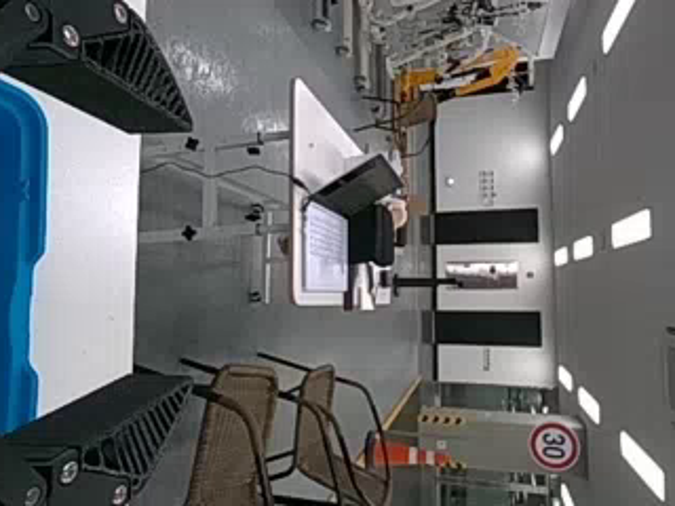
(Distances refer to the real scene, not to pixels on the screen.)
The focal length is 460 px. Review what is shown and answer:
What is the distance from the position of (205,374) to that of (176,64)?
1.274 m

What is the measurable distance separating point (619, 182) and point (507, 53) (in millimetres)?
2105

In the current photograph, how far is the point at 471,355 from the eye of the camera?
9.652 m

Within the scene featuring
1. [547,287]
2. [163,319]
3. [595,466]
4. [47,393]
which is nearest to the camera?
[47,393]

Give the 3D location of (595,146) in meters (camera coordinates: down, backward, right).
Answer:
(-1.439, -5.985, 3.487)

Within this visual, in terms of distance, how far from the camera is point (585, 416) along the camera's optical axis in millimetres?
6757

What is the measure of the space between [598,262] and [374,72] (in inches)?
154.09

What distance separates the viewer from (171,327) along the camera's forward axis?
1.754 m

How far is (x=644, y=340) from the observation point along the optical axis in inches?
172.49

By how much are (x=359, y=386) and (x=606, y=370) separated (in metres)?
4.824

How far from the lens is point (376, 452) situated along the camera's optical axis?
4.576 metres

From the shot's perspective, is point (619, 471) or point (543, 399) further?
point (543, 399)

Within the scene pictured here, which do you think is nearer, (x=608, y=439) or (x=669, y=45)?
(x=669, y=45)

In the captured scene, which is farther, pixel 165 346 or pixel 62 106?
pixel 165 346

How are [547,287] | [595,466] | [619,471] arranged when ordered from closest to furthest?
1. [619,471]
2. [595,466]
3. [547,287]

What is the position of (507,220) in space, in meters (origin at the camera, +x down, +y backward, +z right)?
(-0.677, -9.294, 3.512)

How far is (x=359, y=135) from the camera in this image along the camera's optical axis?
451.9 centimetres

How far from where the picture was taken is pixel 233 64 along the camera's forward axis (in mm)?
2249

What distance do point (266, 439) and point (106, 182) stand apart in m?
1.277

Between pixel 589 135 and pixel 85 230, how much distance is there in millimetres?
7151

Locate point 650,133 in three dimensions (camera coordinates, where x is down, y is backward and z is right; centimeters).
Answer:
(-113.3, -417.6, 297.3)

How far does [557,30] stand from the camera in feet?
22.957

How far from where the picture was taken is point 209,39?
2054mm
